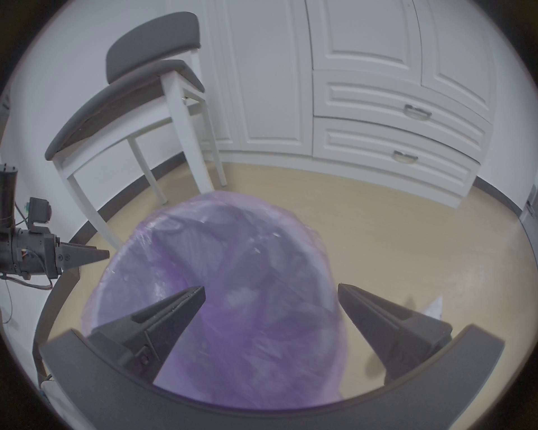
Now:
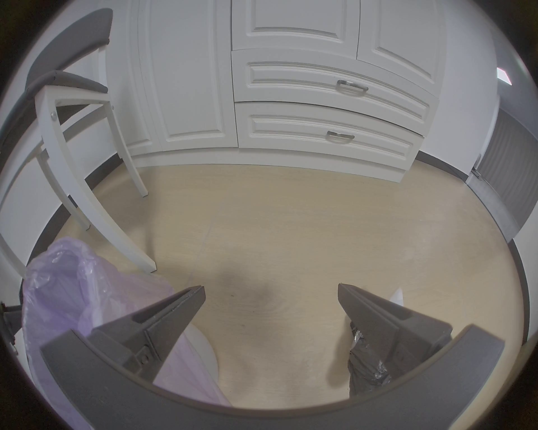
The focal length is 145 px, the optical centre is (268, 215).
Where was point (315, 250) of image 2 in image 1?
[373, 254]
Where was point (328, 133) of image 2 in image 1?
[394, 152]
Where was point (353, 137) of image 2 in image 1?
[417, 158]
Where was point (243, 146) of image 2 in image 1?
[317, 155]
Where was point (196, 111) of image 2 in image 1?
[278, 120]
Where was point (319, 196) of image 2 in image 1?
[381, 210]
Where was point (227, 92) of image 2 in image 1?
[308, 106]
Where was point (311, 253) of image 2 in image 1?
[370, 256]
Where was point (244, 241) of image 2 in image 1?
[314, 236]
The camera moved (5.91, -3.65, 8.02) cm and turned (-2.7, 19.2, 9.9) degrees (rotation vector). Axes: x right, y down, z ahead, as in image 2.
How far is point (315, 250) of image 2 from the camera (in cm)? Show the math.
Match in image 1: (373, 254)
Lens distortion: too large to triangulate
Depth by eye: about 33.9 cm
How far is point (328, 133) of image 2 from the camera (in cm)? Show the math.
Match in image 1: (394, 152)
Lens distortion: too large to triangulate
Depth by eye: about 47.6 cm
